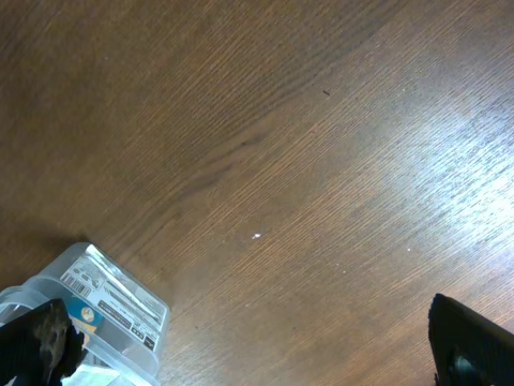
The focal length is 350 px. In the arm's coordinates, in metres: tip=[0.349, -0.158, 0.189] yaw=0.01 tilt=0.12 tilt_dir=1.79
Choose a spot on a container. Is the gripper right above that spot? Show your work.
Container: pixel (119, 314)
Spot straight below the gripper: (244, 160)
Offset right in the image ≈ -0.095 m
Offset up in the image ≈ -0.111 m
Image right, in the arm's axes = (cos(yaw), sin(yaw)) = (cos(0.01), sin(0.01)) = (1.000, 0.010)
Image up, in the arm's axes = (-sin(yaw), cos(yaw)) = (-0.010, 1.000)
Move = offset right × image right + offset up × image up = -0.095 × (1.000, 0.010) + (-0.111) × (-0.010, 1.000) = (-0.094, -0.112) m
Target = tip + move = (0.349, -0.158) + (-0.094, -0.112) = (0.255, -0.270) m
Distance to move = √((-0.094)² + (-0.112)²) = 0.146 m
Lined up (within 0.02 m)? 0.146 ≥ 0.02, so no
